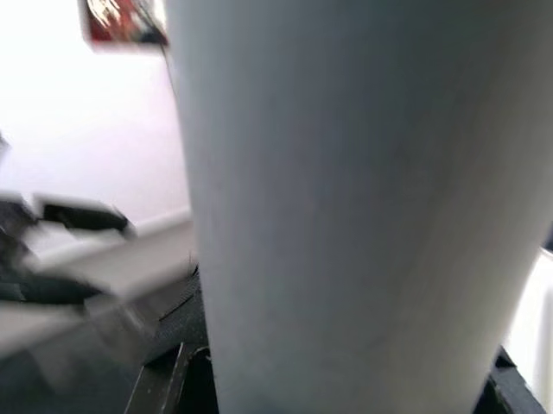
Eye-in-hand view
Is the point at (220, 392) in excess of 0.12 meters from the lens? No
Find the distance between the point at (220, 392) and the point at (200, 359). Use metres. Approximately 0.007 meters
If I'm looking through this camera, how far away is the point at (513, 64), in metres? Approximately 0.037 meters
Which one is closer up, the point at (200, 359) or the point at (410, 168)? The point at (410, 168)
